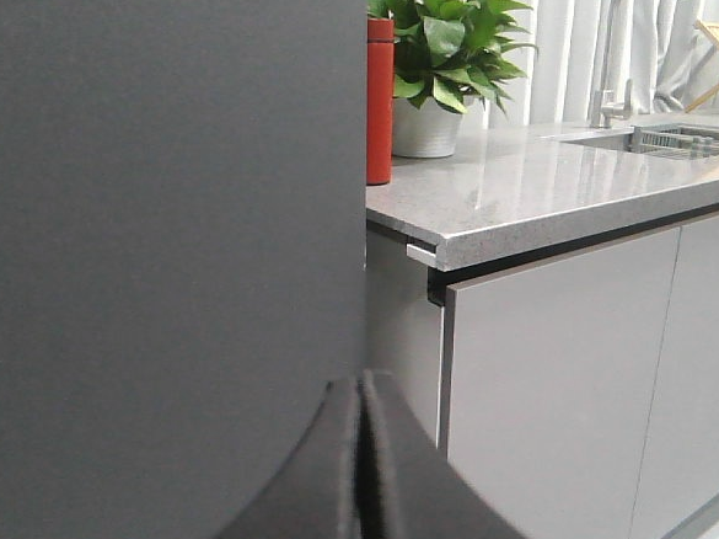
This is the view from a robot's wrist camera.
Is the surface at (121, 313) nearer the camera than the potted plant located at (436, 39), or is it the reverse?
The surface at (121, 313) is the nearer one.
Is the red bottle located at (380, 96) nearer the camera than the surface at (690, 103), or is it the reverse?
The red bottle located at (380, 96) is the nearer one.
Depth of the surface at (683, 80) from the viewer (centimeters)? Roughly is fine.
The camera is 207cm from the surface at (683, 80).
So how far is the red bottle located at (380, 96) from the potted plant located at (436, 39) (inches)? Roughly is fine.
I'd say 8in.
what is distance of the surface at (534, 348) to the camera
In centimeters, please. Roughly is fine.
That's 81cm.
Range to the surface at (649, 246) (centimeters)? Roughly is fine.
Roughly 91cm.
